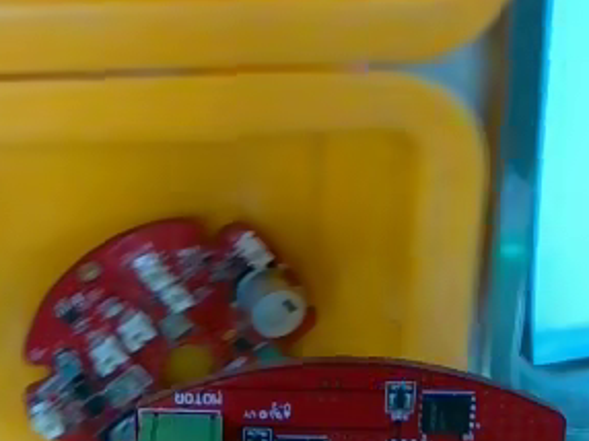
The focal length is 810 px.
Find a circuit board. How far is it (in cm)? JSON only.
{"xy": [116, 328], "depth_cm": 24.3}
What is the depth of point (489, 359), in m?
0.277
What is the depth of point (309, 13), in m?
0.179
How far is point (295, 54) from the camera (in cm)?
18.1
